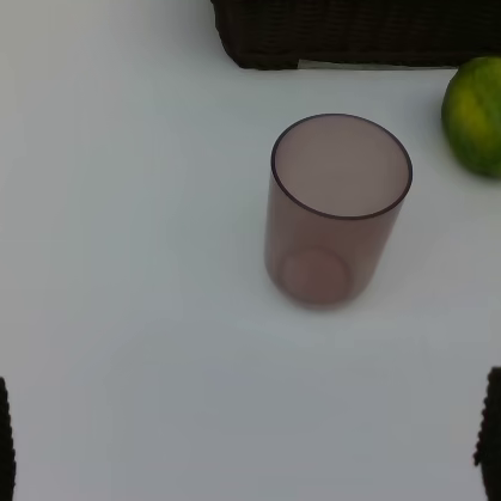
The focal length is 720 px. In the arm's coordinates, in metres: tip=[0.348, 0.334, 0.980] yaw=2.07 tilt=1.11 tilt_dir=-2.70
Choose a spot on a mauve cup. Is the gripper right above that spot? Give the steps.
Mauve cup: pixel (341, 181)
Where the gripper would land: below the picture
Offset right in the picture ~ 0.074 m
Offset up in the picture ~ 0.196 m
Picture right, in the arm's axes = (cos(yaw), sin(yaw)) = (cos(2.07), sin(2.07)) = (-0.479, 0.878)
Picture up, in the arm's axes = (-sin(yaw), cos(yaw)) = (-0.878, -0.479)
Move = offset right * picture right + offset up * picture up = 0.074 * (-0.479, 0.878) + 0.196 * (-0.878, -0.479) = (-0.208, -0.029) m
New position = tip + move = (0.348, 0.334) + (-0.208, -0.029) = (0.140, 0.305) m
Distance to move = sqrt((-0.208)**2 + (-0.029)**2) = 0.210 m
Lined up (within 0.02 m)? 0.210 >= 0.02, so no
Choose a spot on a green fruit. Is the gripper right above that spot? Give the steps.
Green fruit: pixel (495, 107)
Where the gripper would land: below the picture
Offset right in the picture ~ 0.175 m
Offset up in the picture ~ 0.269 m
Picture right, in the arm's axes = (cos(yaw), sin(yaw)) = (cos(2.07), sin(2.07)) = (-0.479, 0.878)
Picture up, in the arm's axes = (-sin(yaw), cos(yaw)) = (-0.878, -0.479)
Move = offset right * picture right + offset up * picture up = 0.175 * (-0.479, 0.878) + 0.269 * (-0.878, -0.479) = (-0.320, 0.025) m
New position = tip + move = (0.348, 0.334) + (-0.320, 0.025) = (0.028, 0.359) m
Distance to move = sqrt((-0.320)**2 + 0.025**2) = 0.321 m
Lined up (within 0.02 m)? 0.321 >= 0.02, so no
